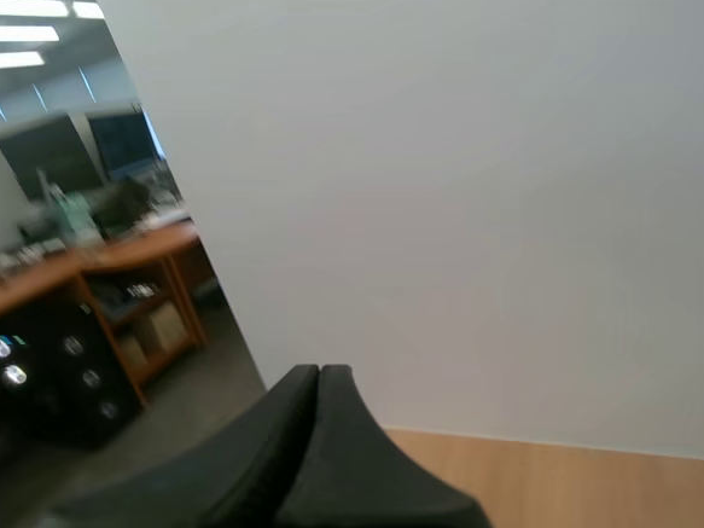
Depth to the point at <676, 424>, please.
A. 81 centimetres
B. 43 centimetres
B.
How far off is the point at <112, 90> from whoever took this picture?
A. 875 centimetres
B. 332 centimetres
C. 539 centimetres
B.
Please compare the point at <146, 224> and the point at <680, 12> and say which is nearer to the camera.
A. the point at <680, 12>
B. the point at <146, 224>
A.
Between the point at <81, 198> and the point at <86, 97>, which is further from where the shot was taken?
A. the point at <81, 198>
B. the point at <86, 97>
B.
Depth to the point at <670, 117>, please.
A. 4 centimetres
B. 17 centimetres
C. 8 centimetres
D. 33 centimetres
D.
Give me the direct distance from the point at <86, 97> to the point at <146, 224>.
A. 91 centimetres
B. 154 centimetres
B.
